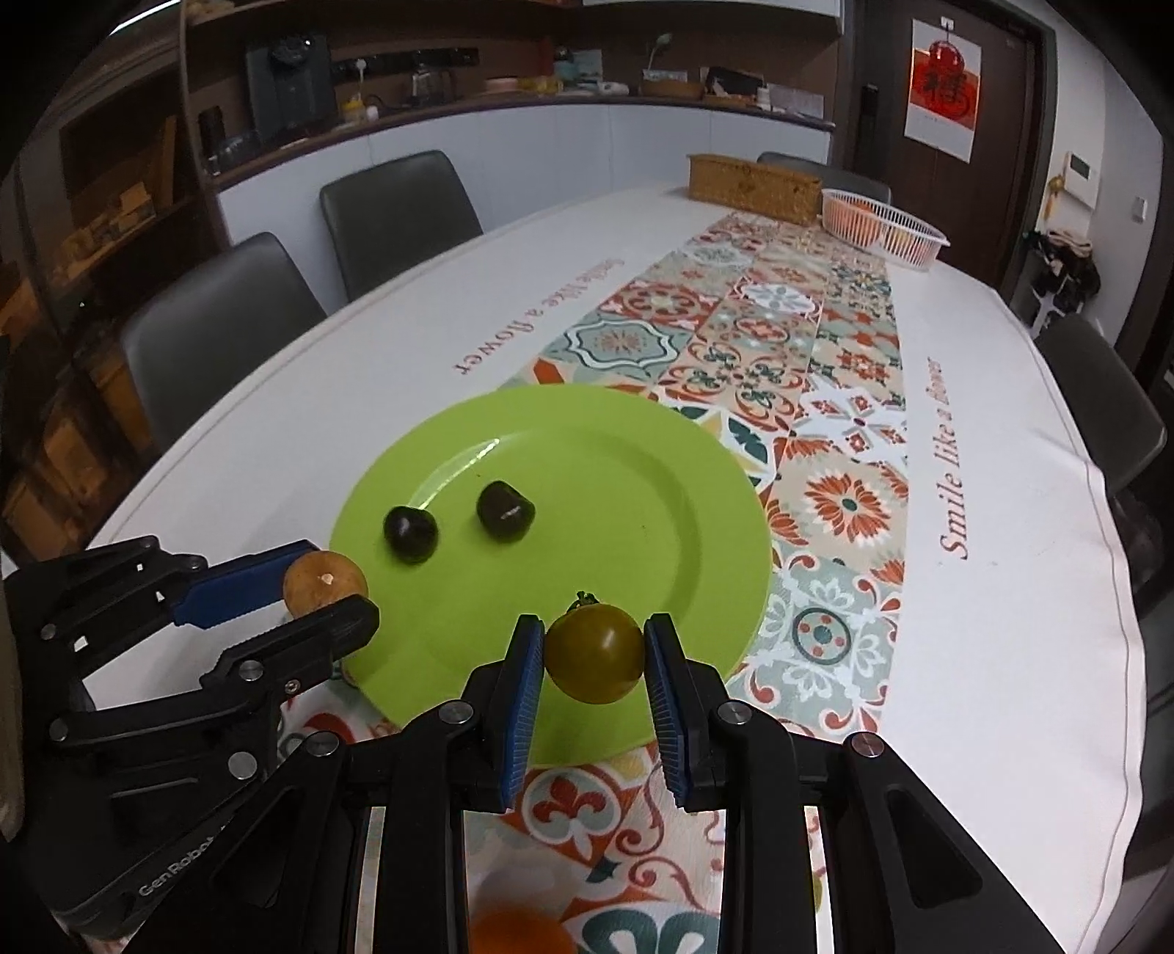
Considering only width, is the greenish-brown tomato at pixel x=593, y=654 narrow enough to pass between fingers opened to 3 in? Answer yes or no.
yes
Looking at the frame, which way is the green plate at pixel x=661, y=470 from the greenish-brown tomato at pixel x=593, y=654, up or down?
up
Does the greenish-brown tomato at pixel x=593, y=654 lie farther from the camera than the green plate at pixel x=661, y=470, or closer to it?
closer
